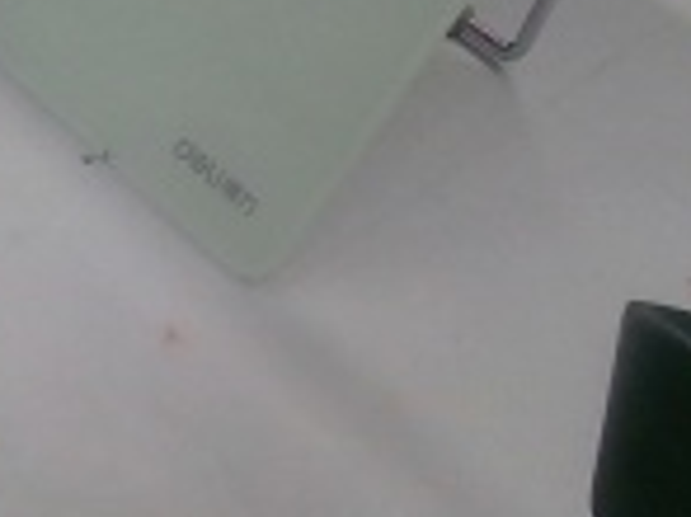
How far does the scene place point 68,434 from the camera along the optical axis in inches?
6.54

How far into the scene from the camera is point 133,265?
0.199 metres

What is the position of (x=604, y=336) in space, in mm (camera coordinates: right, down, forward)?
(57, 18, 245)

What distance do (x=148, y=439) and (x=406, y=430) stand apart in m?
0.053

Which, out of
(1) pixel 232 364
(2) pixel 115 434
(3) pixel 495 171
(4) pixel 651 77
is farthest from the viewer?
(4) pixel 651 77

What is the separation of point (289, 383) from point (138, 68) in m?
0.073

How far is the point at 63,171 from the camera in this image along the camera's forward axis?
0.210 m

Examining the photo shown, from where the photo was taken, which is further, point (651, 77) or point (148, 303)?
point (651, 77)

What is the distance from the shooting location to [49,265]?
190 mm

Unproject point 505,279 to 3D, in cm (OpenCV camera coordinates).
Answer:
(3.6, 0.5, 24.5)

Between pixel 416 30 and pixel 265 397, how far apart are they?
0.072m

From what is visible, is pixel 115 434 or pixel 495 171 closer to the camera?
pixel 115 434

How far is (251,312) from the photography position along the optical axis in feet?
0.669

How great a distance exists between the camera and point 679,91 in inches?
13.75

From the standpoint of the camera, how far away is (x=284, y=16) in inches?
7.85

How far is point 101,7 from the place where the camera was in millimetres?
214

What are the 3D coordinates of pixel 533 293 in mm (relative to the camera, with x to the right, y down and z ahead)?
(42, 9, 246)

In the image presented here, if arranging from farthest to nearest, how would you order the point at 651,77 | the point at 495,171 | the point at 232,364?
the point at 651,77, the point at 495,171, the point at 232,364

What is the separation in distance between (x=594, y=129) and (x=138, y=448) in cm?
18.8

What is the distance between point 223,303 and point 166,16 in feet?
0.195

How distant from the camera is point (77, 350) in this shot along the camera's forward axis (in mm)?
179

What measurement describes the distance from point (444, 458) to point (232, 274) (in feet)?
0.181
